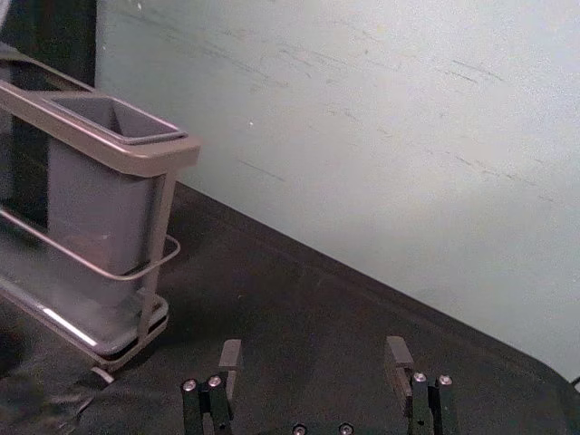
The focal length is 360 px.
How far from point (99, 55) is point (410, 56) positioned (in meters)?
0.715

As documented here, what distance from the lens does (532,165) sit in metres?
0.617

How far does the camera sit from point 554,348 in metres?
0.717

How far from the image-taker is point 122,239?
0.217 meters

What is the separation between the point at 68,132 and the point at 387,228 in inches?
25.65

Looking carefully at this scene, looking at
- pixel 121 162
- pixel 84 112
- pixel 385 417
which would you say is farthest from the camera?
pixel 385 417

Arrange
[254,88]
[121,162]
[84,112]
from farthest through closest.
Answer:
[254,88] > [84,112] > [121,162]

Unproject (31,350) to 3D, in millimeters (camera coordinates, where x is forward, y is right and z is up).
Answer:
(243, -177, -91)

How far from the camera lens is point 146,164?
0.598 ft

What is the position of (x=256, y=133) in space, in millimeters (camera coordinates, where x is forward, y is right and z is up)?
(777, -73, 184)

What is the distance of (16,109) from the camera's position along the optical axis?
0.195m

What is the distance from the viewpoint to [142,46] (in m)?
0.800

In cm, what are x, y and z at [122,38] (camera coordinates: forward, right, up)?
(81.1, -38.2, 41.3)

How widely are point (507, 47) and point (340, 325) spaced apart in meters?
0.528

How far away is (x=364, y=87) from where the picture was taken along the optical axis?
0.666m

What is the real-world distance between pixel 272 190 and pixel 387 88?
32.3cm

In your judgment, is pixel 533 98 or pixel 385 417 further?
pixel 533 98

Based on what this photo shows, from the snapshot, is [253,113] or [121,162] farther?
[253,113]

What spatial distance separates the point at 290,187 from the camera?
794mm

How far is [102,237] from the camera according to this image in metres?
0.216

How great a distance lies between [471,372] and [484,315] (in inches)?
17.00

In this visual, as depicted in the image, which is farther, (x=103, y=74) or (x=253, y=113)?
(x=103, y=74)

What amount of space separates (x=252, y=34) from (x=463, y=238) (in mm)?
582
